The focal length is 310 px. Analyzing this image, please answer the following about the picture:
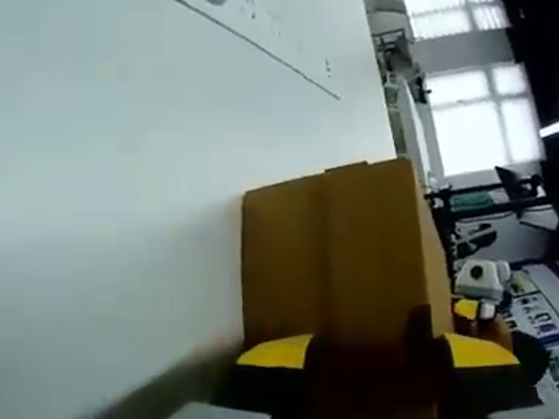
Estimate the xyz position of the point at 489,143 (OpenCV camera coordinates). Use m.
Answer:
(3.274, -1.075, 3.969)

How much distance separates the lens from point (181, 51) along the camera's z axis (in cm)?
17.3

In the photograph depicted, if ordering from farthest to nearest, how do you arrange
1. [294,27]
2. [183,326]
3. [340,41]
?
[340,41], [294,27], [183,326]

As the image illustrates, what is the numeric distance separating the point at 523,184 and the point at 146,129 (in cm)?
191.1

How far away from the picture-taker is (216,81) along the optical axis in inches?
8.04

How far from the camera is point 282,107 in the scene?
289 mm

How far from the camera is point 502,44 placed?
11.602ft

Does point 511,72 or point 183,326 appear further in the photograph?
point 511,72

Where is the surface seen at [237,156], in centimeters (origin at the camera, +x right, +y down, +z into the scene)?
(-3.1, -3.7, 21.9)

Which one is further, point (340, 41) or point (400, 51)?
point (400, 51)

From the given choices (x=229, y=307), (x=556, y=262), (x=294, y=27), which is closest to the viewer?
(x=229, y=307)

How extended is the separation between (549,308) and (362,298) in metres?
3.844

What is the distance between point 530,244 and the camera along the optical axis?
3.711 metres

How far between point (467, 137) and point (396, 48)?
190.5 centimetres

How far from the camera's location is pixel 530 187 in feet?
4.383

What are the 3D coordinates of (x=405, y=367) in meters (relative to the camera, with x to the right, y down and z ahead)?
(0.043, 0.060, 0.097)

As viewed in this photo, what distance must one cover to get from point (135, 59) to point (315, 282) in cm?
14.8

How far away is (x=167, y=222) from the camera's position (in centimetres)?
15.5

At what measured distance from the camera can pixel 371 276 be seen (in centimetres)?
11.4

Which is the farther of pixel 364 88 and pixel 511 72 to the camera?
pixel 511 72

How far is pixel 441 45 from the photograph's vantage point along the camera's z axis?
4047mm

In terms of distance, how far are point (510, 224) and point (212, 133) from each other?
5157mm

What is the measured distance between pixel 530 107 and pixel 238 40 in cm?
538.1
